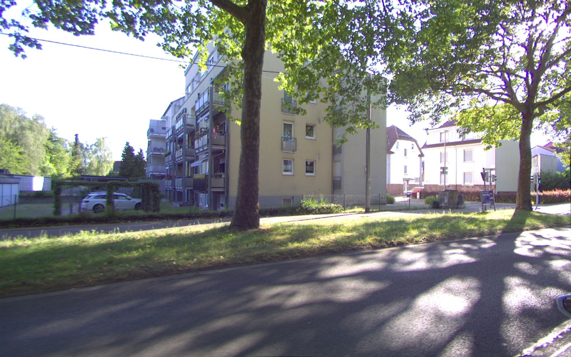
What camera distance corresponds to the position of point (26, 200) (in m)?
32.8

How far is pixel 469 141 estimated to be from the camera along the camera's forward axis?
39.0 metres

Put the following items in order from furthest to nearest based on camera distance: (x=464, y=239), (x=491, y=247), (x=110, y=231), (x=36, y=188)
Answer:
(x=36, y=188) → (x=110, y=231) → (x=464, y=239) → (x=491, y=247)

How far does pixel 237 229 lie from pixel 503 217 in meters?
11.2

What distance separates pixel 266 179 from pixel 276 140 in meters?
2.85

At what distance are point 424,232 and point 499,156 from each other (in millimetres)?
38369

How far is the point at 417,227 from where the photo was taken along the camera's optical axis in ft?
30.4

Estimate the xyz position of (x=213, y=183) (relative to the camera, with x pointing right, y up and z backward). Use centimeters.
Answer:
(-491, -15, -1928)

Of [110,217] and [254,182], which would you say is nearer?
[254,182]

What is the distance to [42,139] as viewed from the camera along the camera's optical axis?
61480mm

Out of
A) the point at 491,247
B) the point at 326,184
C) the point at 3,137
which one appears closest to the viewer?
the point at 491,247

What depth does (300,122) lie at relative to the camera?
22.4 metres

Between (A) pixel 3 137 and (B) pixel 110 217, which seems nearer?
(B) pixel 110 217

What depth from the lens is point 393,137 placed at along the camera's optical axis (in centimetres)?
5177

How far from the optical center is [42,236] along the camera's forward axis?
301 inches

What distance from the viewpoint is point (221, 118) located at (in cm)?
2215

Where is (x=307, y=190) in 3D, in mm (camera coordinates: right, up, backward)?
(1562, -722, -22731)

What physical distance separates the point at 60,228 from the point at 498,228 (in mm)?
14944

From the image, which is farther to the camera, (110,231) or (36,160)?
(36,160)

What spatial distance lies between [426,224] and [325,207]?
7.96 meters

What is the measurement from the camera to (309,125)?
2488cm

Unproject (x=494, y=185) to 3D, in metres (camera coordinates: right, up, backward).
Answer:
(26.37, -0.54, -37.34)

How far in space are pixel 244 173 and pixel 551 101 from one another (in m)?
22.1
